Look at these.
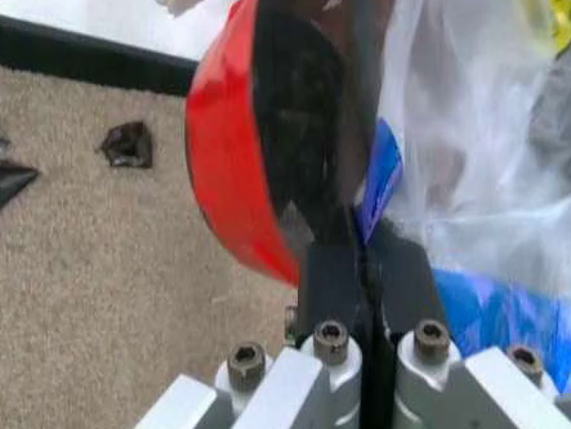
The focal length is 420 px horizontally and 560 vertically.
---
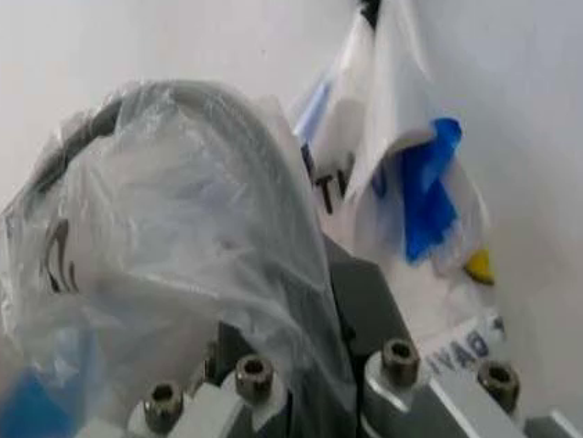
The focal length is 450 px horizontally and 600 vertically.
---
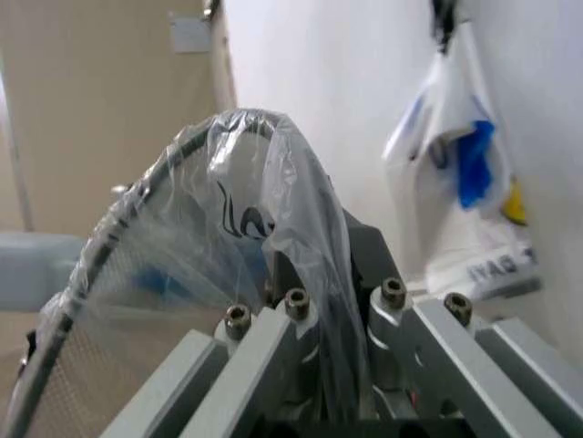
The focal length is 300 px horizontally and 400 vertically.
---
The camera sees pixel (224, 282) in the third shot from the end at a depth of 50.7 cm.
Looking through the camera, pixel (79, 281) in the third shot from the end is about 42.7 cm away.
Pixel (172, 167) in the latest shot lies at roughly 18.3 cm from the camera.
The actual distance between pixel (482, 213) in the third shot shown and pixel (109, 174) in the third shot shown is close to 211.0 cm.
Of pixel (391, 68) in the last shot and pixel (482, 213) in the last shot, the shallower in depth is pixel (482, 213) in the last shot.
